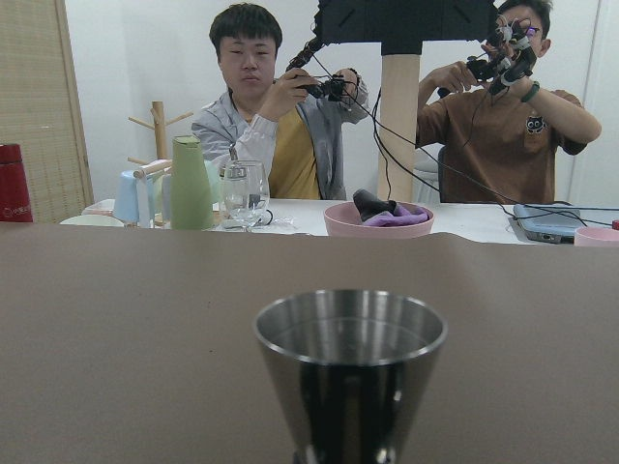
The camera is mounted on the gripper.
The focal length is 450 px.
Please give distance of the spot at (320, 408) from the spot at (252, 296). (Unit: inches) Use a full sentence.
The distance separating the spot at (320, 408) and the spot at (252, 296) is roughly 12.1 inches.

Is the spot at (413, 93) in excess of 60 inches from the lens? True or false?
false

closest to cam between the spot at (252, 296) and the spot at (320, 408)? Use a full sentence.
For the spot at (252, 296) versus the spot at (320, 408), closer to the camera is the spot at (320, 408).

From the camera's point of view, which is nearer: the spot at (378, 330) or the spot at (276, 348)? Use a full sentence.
Between the spot at (378, 330) and the spot at (276, 348), the one more in the foreground is the spot at (276, 348).

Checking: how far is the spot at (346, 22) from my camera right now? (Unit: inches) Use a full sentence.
The distance from the camera to the spot at (346, 22) comes out to 43.6 inches.

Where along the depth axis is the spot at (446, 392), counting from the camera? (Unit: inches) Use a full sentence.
Seen from the camera, the spot at (446, 392) lies at a depth of 12.1 inches.

